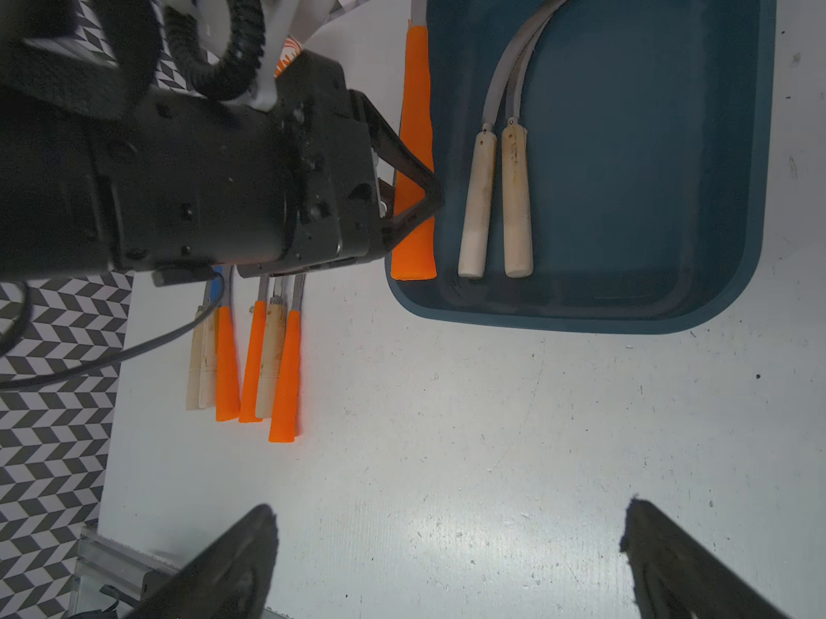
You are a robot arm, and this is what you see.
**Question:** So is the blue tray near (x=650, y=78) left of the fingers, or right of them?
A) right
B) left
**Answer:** A)

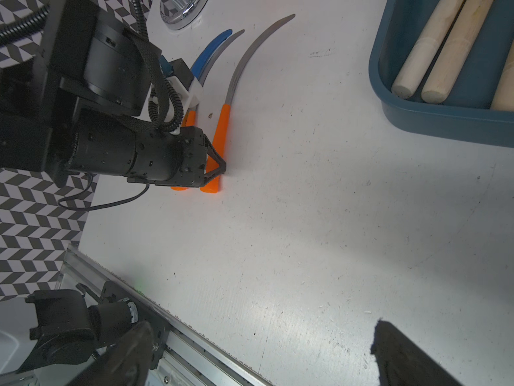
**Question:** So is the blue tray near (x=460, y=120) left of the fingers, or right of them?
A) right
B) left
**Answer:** A)

